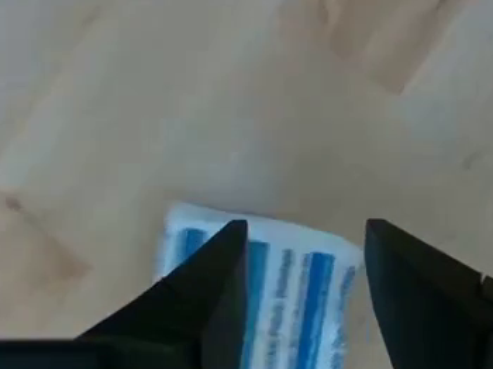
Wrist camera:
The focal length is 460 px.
- What's the left-right and up-down distance between where the gripper is pointing and the blue-striped packet at x=306, y=262?
- The gripper is lined up with the blue-striped packet at x=306, y=262 once it moves 0.1 inches left and 0.5 inches down.
- Give me the range from the camera to the blue-striped packet at x=306, y=262.
- Measured from the camera, the blue-striped packet at x=306, y=262 is 5.0 inches away.
